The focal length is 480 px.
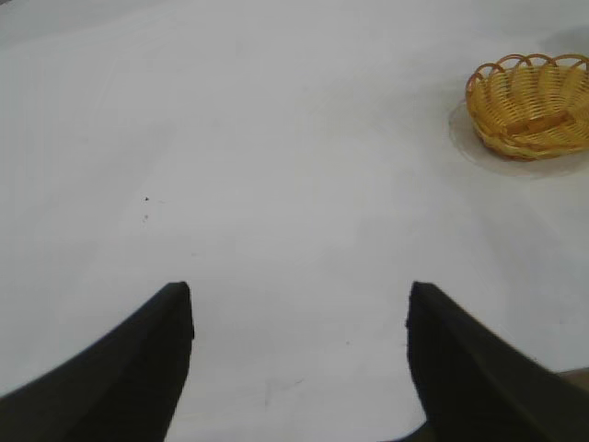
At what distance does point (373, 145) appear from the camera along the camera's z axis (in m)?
0.470

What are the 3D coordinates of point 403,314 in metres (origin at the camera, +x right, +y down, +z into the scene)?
(0.080, 0.081, 0.368)

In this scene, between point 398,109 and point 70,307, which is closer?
point 70,307

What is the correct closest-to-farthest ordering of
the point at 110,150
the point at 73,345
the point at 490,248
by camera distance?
the point at 73,345, the point at 490,248, the point at 110,150

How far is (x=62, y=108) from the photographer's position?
0.491 meters

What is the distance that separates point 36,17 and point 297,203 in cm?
41.9

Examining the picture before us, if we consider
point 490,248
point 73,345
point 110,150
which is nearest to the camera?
point 73,345

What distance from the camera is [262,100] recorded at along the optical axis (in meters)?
0.504

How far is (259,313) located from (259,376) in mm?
47

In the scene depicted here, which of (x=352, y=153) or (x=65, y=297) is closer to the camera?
(x=65, y=297)

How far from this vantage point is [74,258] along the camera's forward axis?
39.0 cm

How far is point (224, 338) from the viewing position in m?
0.354

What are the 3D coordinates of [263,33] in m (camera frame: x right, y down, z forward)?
(-0.044, -0.210, 0.572)

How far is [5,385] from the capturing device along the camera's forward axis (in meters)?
0.333

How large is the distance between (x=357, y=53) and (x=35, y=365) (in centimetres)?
44.1

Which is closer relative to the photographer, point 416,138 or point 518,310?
point 518,310

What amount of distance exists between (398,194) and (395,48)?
21.6cm

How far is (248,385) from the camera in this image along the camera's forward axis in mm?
335

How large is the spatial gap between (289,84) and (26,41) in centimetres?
31.0

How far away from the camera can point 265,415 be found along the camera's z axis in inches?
12.77

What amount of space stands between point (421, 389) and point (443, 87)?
464 mm

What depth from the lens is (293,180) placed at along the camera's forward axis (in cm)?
44.3

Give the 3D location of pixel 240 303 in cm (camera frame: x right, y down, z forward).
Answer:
(-4.7, 7.4, 37.1)
